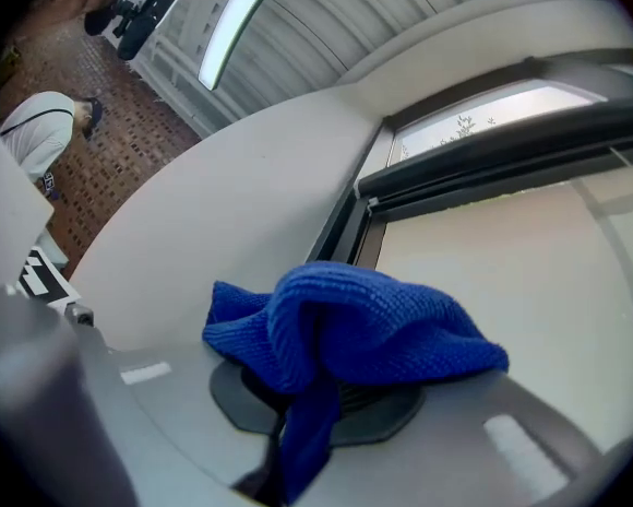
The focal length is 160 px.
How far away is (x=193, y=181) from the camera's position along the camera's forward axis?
0.651 ft

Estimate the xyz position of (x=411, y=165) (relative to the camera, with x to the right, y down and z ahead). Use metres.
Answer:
(0.180, -0.164, 0.258)

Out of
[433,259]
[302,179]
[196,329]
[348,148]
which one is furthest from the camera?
[348,148]

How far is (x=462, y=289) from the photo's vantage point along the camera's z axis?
0.604 ft

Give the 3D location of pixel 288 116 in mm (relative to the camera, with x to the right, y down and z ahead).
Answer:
(-71, -336, 328)

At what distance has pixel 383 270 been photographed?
304 millimetres

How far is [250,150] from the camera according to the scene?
10.31 inches

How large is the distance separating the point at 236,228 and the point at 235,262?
52 millimetres

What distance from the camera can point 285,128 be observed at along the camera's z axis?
31.9 centimetres

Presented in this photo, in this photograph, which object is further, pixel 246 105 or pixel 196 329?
pixel 246 105

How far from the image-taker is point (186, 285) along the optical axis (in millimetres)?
186

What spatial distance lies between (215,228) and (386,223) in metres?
0.348

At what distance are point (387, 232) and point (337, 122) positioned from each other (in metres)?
0.423

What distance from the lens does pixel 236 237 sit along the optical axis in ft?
0.783

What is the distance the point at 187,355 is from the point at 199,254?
0.454ft

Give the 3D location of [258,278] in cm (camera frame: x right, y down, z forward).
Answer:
(-9.3, 4.0, 25.5)

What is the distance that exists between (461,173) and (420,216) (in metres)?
0.124

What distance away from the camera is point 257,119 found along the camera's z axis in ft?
0.894

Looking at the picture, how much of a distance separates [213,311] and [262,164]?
0.284 meters

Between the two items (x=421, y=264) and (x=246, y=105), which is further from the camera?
(x=246, y=105)

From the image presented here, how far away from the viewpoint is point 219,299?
0.257 feet

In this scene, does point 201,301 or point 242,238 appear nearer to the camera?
point 201,301

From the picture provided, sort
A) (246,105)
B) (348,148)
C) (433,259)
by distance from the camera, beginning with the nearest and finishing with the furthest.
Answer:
(433,259) → (348,148) → (246,105)
